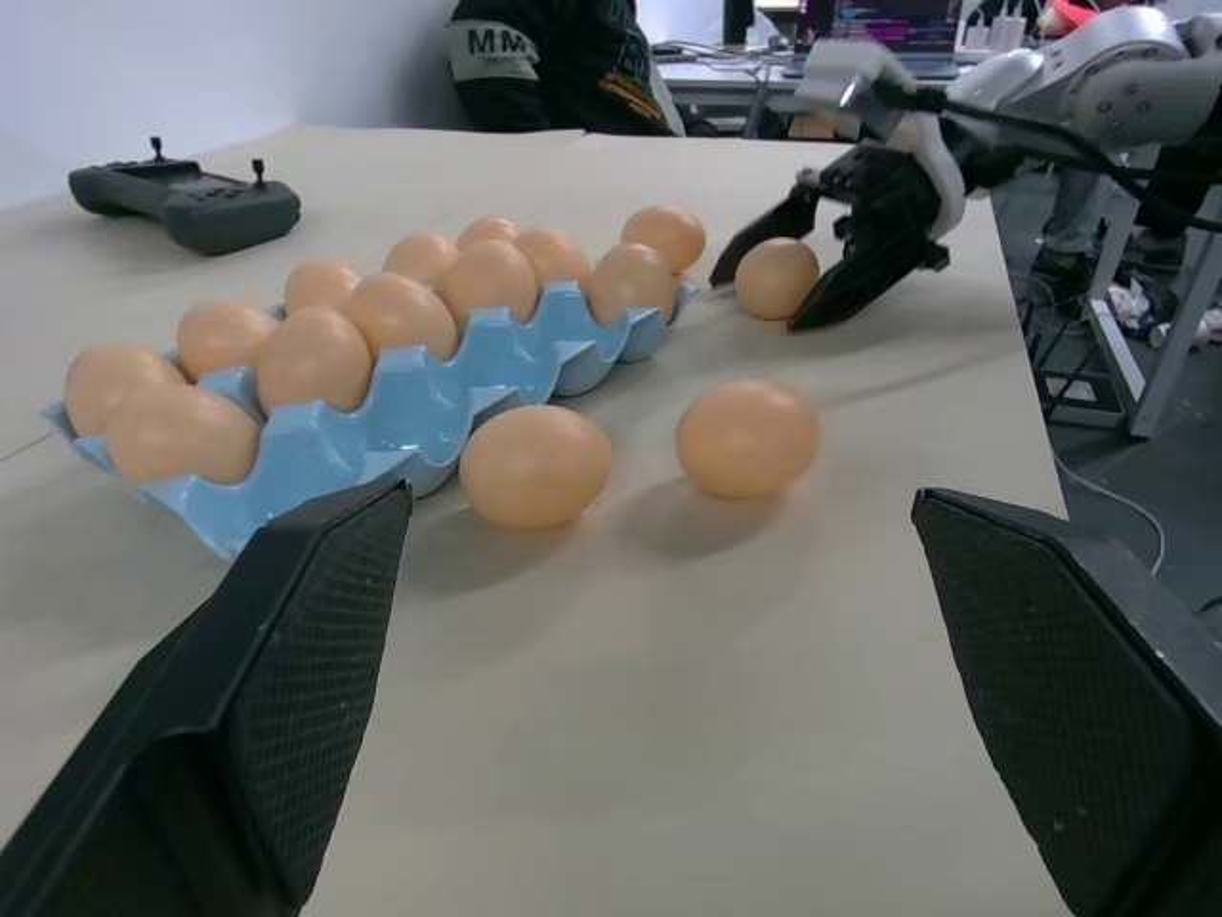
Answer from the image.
**Question:** Before I do anything, I need to know how wide the loose egg at [774, 281] is. [cm]
**Answer:** ~3.6 centimetres

**Question:** Measure the straight-line distance from the loose egg at [774, 281] to the egg carton at [411, 392]. [cm]
**Answer:** ~19.3 centimetres

**Question:** Which of these two is further from the camera: the egg carton at [411, 392], the loose egg at [774, 281]?
**Answer:** the loose egg

